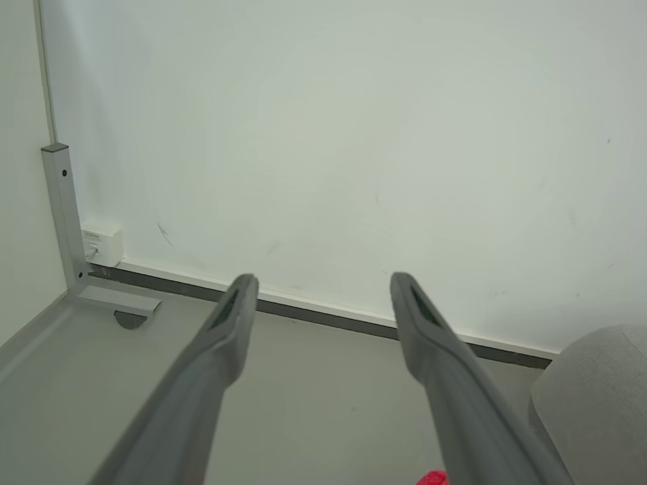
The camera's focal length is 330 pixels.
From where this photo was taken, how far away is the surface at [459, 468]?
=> ~61 millimeters.
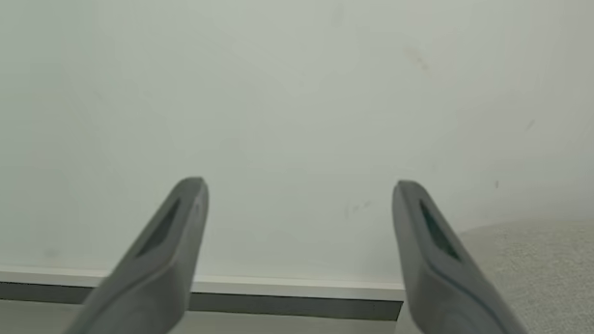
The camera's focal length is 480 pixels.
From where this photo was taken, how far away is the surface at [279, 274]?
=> ~764 millimeters.
